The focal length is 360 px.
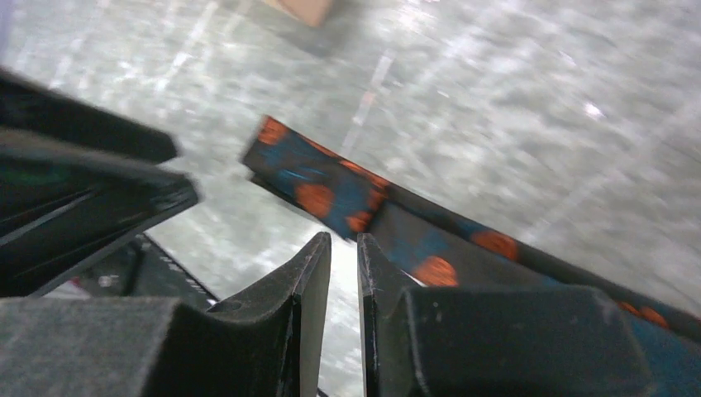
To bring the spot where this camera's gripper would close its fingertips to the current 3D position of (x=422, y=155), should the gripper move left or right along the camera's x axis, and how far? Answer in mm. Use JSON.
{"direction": "right", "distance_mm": 45}

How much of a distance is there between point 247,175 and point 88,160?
5.55 inches

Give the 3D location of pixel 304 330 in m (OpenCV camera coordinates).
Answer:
(-0.013, 0.032, 0.086)

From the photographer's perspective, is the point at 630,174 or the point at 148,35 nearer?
the point at 630,174

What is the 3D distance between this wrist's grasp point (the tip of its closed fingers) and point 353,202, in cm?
5.2

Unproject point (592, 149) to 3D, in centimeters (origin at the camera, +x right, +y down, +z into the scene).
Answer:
(11.6, -2.3, 17.5)

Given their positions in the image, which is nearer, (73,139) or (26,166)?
(26,166)

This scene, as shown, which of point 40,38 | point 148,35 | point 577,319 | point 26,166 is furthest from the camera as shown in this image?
point 40,38

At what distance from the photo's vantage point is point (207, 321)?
0.040 m

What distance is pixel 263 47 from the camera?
0.266 meters

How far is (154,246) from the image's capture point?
313 millimetres

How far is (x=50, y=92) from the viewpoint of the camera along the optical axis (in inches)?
6.16

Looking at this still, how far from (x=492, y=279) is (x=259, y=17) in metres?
0.243

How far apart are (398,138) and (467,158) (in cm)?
4.3

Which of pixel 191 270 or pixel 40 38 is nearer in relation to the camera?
pixel 191 270

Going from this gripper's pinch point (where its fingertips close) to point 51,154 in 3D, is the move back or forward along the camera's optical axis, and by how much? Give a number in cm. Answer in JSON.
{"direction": "back", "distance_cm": 2.8}

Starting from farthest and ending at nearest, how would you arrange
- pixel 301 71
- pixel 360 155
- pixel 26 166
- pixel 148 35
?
pixel 148 35 → pixel 301 71 → pixel 360 155 → pixel 26 166

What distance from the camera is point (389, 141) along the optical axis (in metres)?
0.221

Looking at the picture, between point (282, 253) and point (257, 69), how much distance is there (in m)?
0.138

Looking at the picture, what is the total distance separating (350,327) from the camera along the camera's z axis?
0.753 feet

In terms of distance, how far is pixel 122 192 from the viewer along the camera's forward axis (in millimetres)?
141

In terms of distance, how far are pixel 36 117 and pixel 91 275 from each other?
245 millimetres

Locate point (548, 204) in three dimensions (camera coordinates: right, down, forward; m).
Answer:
(0.098, 0.004, 0.183)

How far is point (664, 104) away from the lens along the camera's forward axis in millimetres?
163

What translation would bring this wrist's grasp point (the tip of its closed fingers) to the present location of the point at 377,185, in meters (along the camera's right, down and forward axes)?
(0.017, -0.025, 0.057)

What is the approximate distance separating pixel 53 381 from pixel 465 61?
0.215 m

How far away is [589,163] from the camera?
0.576ft
